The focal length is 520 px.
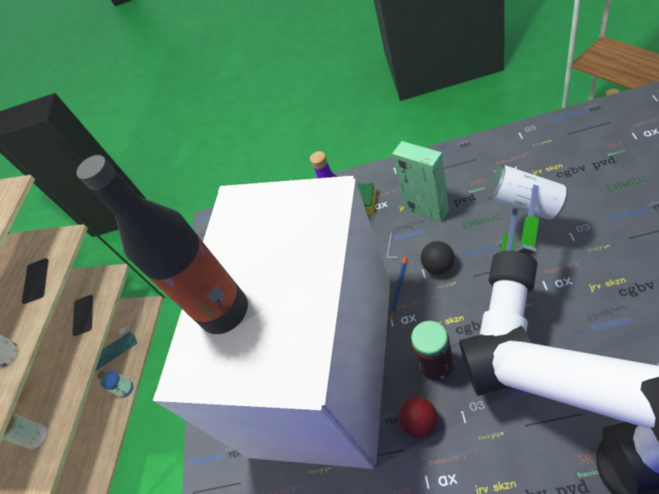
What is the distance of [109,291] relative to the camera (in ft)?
5.99

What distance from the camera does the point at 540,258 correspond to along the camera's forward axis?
1.01m

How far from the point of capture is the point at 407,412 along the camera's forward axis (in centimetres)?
85.5

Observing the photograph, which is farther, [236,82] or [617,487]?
[236,82]

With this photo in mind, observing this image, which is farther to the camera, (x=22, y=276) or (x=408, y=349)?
(x=22, y=276)

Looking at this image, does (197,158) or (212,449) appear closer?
(212,449)

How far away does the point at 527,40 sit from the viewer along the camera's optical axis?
2358 millimetres

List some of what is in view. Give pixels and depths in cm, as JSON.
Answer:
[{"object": "can", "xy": [521, 191], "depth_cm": 90.5}, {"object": "ball", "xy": [437, 258], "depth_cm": 100.5}, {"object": "box", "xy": [422, 180], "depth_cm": 103.8}, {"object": "bottle", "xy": [168, 251], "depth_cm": 57.1}]

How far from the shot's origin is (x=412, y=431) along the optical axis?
2.783ft

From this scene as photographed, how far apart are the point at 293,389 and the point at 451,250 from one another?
0.49m

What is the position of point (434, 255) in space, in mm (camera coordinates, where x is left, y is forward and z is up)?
(-202, 1007, -17)

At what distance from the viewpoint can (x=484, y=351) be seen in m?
0.80

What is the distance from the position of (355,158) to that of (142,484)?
4.760 ft

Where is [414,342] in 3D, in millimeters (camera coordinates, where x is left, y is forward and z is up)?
(-139, 853, -156)

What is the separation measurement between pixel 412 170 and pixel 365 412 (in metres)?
0.47

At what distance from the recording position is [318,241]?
0.76 meters

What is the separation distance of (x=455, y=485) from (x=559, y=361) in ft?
0.98

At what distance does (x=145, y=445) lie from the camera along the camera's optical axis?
174.5cm
